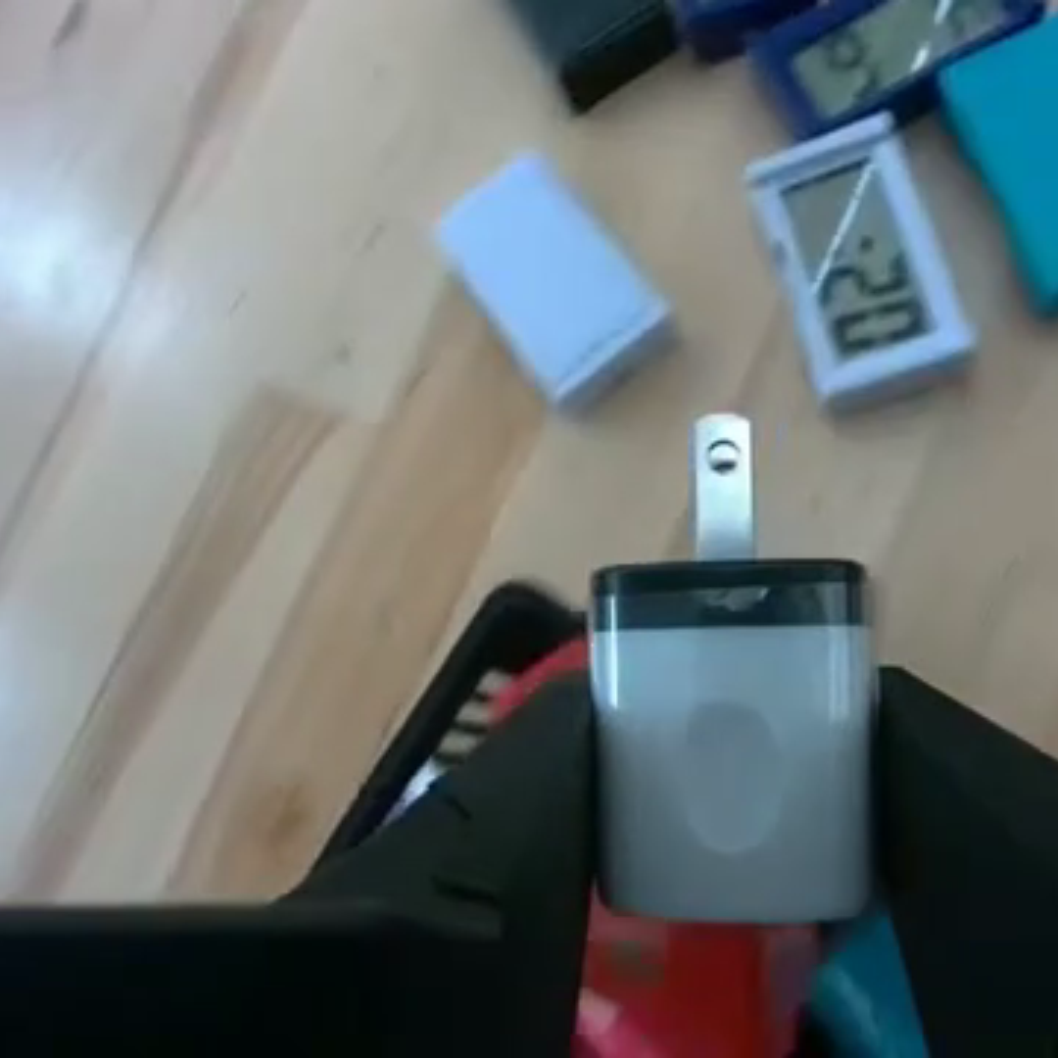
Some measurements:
Operator: The white plug adapter is staying where it is; to get the white block at 553,277 there, must it go farther from the camera or closer to it?
Robot: Closer.
Operator: Is the white plug adapter down or up from the white block at 553,277, going by the image?
Robot: Down.
Operator: Is the width of the white block at 553,277 greater than 16 mm? Yes or no?
Robot: Yes.
Operator: With the gripper camera fixed, should the white plug adapter be shifted right or left to centre it horizontally?
Robot: Left.
Operator: right or left: where does the white block at 553,277 have to go to get to the white plug adapter?
Robot: Right.
